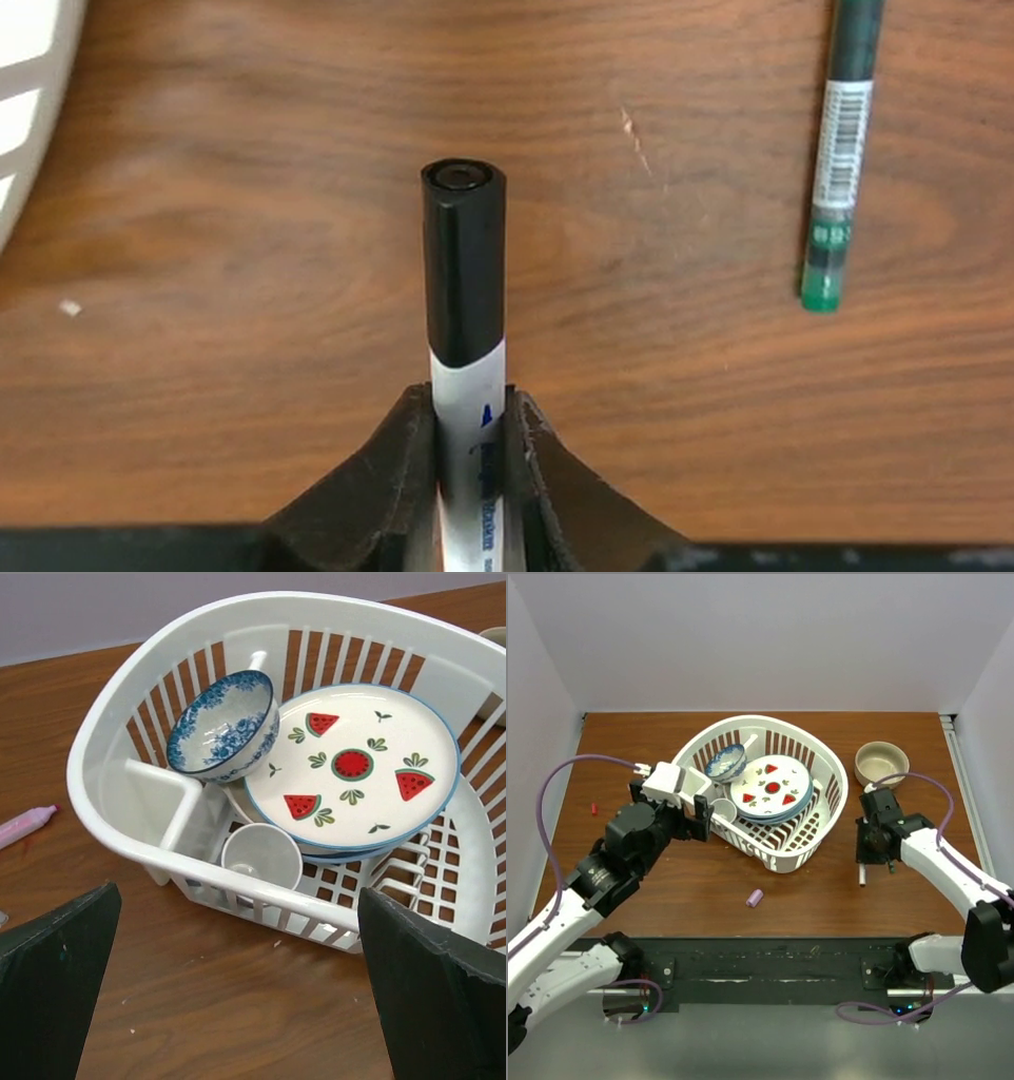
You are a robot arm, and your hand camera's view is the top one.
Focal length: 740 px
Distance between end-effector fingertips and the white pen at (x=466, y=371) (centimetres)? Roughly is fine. The gap is 4 cm.
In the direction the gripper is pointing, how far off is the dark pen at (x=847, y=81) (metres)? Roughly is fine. 0.07 m more.
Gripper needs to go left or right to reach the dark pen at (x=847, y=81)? Right.
